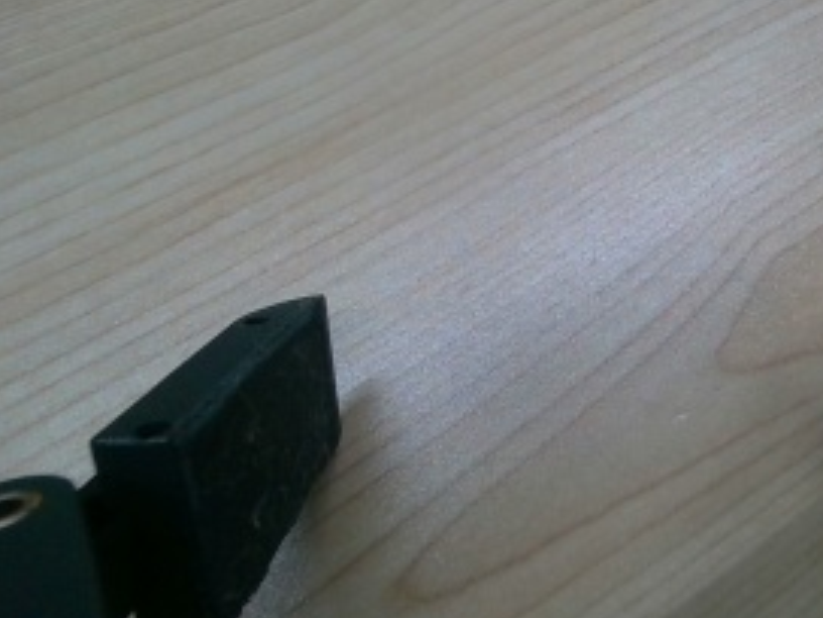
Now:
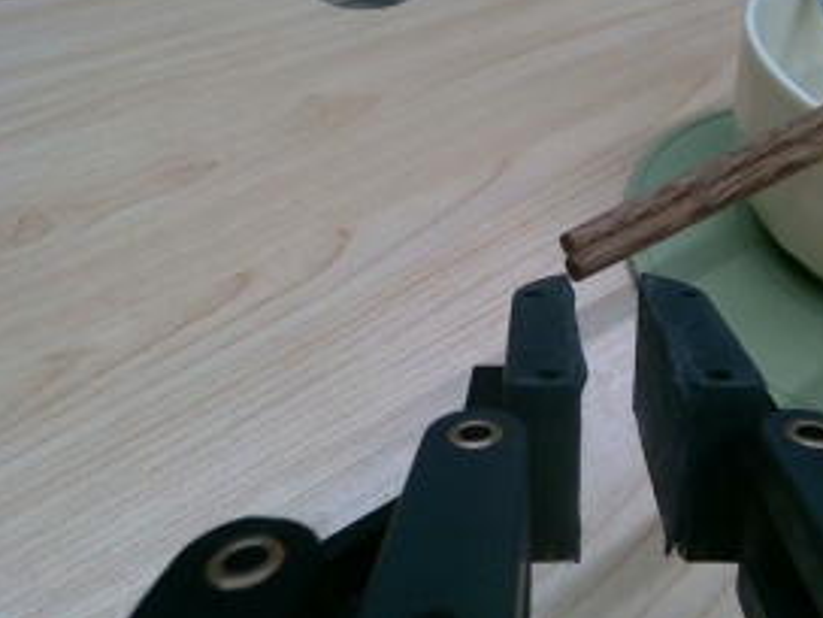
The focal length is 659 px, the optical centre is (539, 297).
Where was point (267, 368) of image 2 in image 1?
out of view
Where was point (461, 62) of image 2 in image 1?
out of view
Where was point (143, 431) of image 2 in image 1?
out of view
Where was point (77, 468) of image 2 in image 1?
out of view
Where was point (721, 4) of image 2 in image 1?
out of view
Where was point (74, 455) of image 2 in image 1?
out of view
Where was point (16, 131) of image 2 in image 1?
out of view
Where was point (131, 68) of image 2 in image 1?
out of view
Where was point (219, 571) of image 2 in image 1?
on the gripper
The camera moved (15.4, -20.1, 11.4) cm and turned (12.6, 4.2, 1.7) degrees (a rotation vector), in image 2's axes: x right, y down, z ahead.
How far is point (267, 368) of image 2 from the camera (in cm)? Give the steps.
In image 1: out of view, so can't triangulate
Estimated depth ≈ 17.8 cm
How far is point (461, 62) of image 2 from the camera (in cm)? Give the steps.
In image 1: out of view, so can't triangulate
Estimated depth ≈ 28.5 cm
